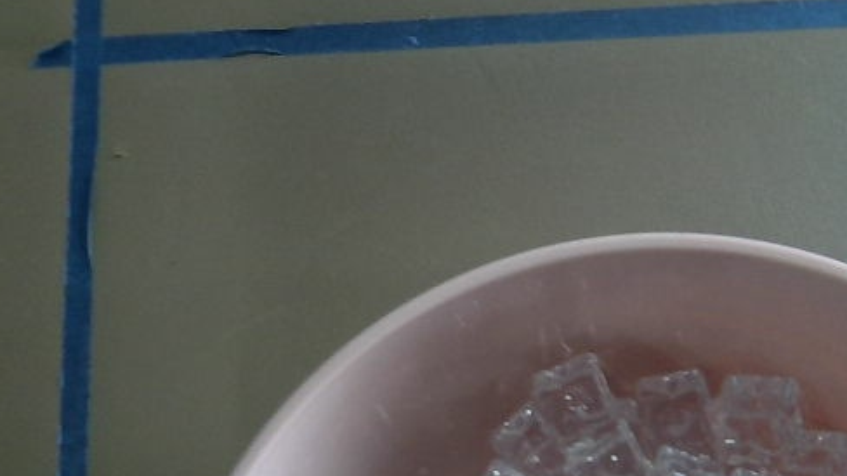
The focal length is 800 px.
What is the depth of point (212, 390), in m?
0.261
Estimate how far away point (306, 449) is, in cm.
17.1
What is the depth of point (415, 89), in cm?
26.8
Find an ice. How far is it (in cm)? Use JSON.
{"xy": [670, 398], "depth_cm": 21.8}
